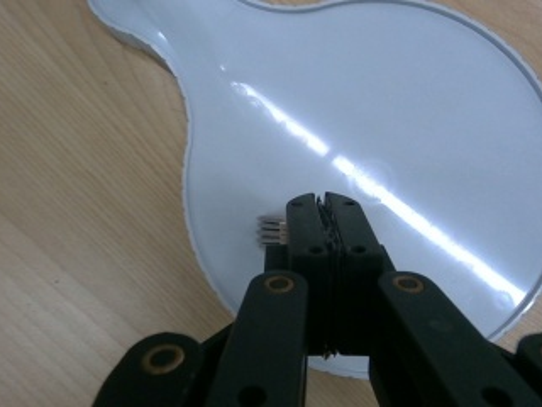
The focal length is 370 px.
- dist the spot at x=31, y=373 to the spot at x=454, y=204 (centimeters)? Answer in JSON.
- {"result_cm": 21.7}
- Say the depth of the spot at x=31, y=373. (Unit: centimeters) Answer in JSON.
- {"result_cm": 18.7}
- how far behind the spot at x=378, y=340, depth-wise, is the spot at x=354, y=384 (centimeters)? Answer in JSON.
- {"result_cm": 9.4}
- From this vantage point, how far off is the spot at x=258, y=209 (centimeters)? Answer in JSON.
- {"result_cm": 16.5}
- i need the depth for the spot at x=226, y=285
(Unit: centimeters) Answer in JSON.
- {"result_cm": 16.4}
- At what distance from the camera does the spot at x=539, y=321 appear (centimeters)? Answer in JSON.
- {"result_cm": 16.1}
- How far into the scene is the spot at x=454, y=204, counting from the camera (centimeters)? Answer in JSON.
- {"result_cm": 15.7}
